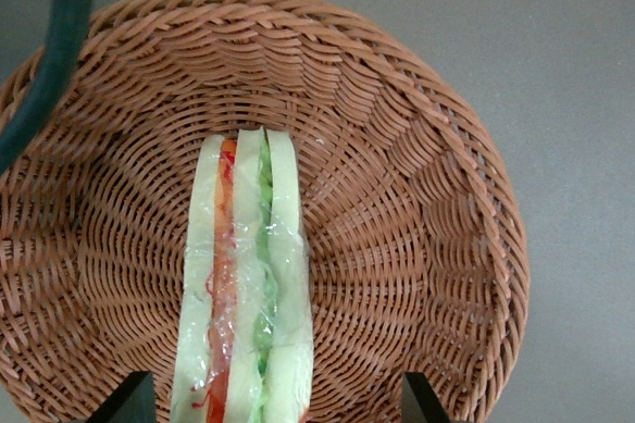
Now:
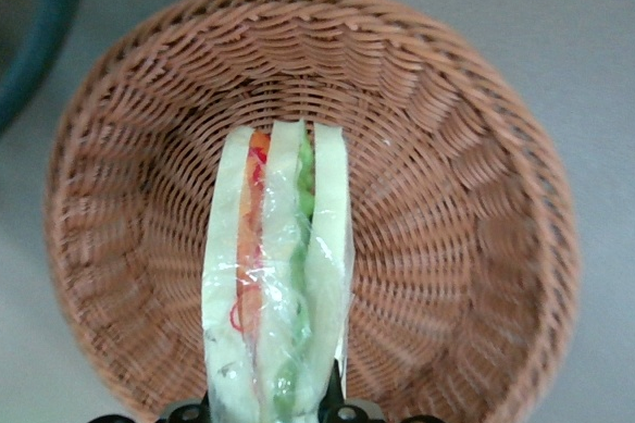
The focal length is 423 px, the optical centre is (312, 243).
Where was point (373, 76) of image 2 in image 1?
[296, 76]
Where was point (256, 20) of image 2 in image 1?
[167, 29]
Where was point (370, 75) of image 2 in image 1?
[293, 75]
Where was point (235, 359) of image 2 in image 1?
moved
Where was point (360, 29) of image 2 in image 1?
[274, 27]
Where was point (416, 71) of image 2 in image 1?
[337, 63]
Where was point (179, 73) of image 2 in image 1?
[95, 95]
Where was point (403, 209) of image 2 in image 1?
[347, 206]
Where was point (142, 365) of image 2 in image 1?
hidden
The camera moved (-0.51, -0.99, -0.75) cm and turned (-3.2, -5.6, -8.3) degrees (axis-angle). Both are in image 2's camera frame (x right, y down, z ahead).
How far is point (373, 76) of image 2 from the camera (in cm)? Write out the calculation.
Match in image 1: (296, 76)
Lens distortion: small
With the camera's turn undone = (296, 76) rotated by (3.2, 5.6, 8.3) degrees = (364, 50)
Parallax in y = 50 - 76 = -26 px
Pixels from centre = 50 - 243 = -193 px
Depth = (focal length * move down - pixels from centre * move ahead) / parallax = (423 * (-0.99) - (-193) * (-0.75)) / (-26) = (-418.77 - 144.75) / (-26) = -563.52 / (-26) = 21.7 cm
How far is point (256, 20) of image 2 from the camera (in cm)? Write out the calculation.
Match in image 1: (167, 29)
Lens distortion: small
With the camera's turn undone = (167, 29) rotated by (3.2, 5.6, 8.3) degrees = (242, -12)
Parallax in y = -12 - 20 = -32 px
Pixels from centre = -12 - 243 = -255 px
Depth = (focal length * move down - pixels from centre * move ahead) / parallax = (423 * (-0.99) - (-255) * (-0.75)) / (-32) = (-418.77 - 191.25) / (-32) = -610.02 / (-32) = 19.1 cm
